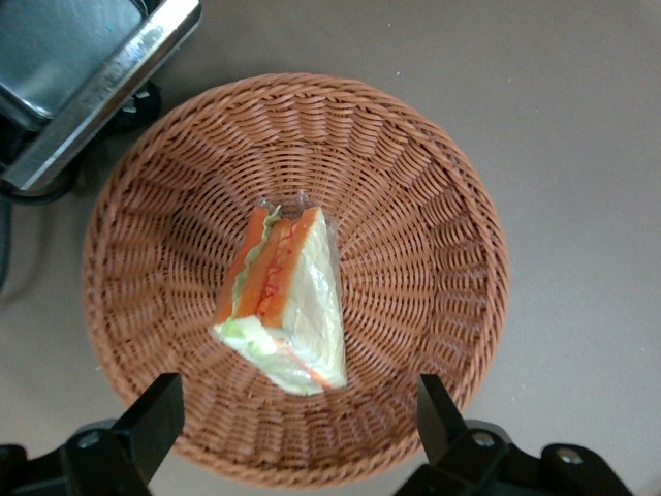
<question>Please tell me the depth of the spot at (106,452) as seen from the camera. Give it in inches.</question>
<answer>About 3.9 inches</answer>
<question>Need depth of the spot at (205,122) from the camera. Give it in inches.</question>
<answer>About 10.3 inches</answer>
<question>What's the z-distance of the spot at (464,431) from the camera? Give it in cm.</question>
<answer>About 11.1 centimetres</answer>
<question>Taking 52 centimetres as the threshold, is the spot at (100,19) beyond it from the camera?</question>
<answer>No</answer>
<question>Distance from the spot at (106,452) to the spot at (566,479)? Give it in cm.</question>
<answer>About 10.9 centimetres</answer>
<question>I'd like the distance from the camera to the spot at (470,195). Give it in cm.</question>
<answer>About 26.3 centimetres</answer>
